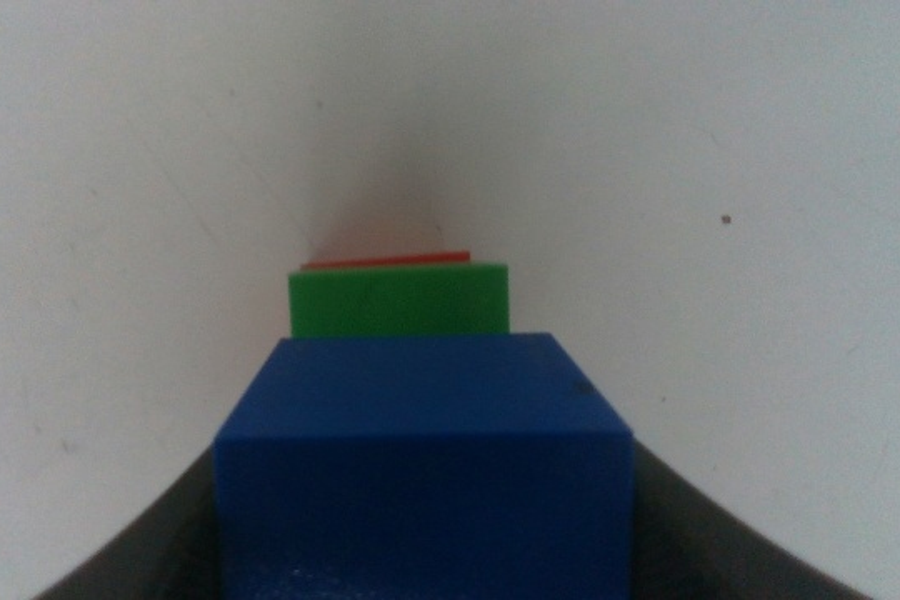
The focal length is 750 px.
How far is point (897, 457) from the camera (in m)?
0.29
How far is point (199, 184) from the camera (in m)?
0.26
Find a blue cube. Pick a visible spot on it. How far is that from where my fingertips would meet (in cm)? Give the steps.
Where the fingertips would meet: pixel (419, 496), depth ≈ 11.9 cm
Blue cube: pixel (422, 455), depth ≈ 10.3 cm
Ahead = object depth - fingertip depth = 10.3 - 11.9 = -1.6 cm
Right of the fingertips ≈ 0.0 cm
Down from the fingertips ≈ -1.0 cm
Total distance = √(ahead² + right² + down²) = √((-1.6)² + 0.0² + (-1.0)²) = 1.9 cm
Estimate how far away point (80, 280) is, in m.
0.26
